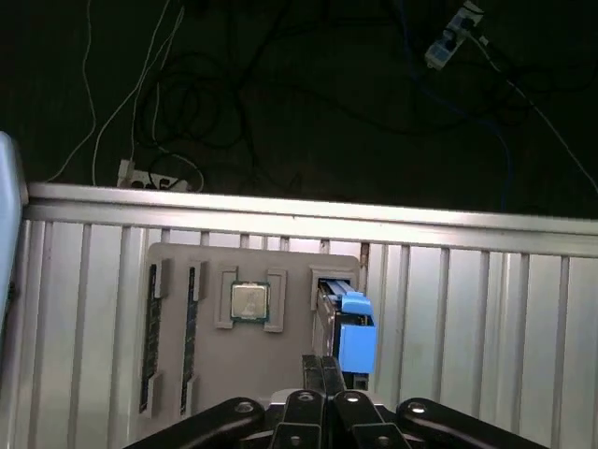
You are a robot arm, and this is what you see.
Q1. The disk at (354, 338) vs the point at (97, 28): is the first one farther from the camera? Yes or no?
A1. no

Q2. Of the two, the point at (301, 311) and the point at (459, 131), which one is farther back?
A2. the point at (459, 131)

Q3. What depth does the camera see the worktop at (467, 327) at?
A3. roughly 36.6 centimetres

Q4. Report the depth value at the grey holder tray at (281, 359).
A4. roughly 35.8 centimetres

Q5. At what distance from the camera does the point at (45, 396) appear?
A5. roughly 36.7 centimetres

